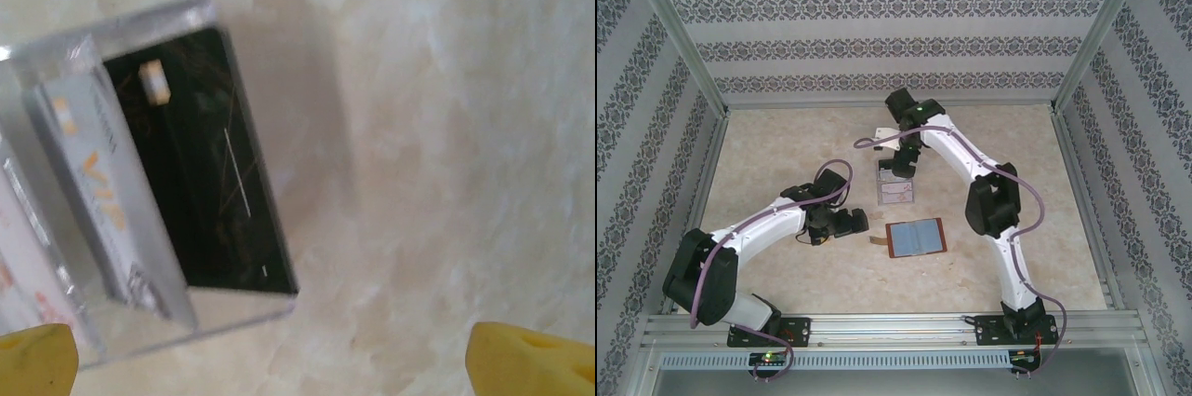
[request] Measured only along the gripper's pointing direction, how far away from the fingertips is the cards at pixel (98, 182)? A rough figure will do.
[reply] 48 millimetres
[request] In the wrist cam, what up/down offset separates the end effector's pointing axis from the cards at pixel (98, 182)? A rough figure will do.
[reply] Up by 20 millimetres
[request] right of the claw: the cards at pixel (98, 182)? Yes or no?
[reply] No
